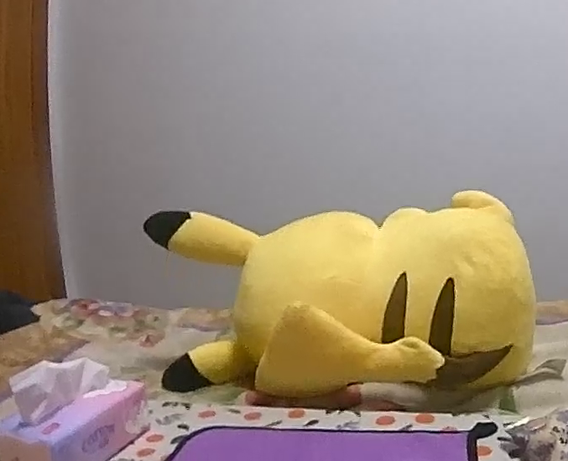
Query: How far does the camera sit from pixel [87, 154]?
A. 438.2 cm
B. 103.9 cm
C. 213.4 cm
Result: C
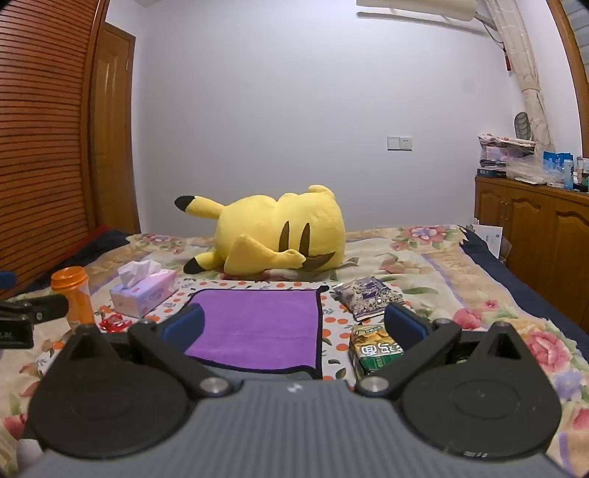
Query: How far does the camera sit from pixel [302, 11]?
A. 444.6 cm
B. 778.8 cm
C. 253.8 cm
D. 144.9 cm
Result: D
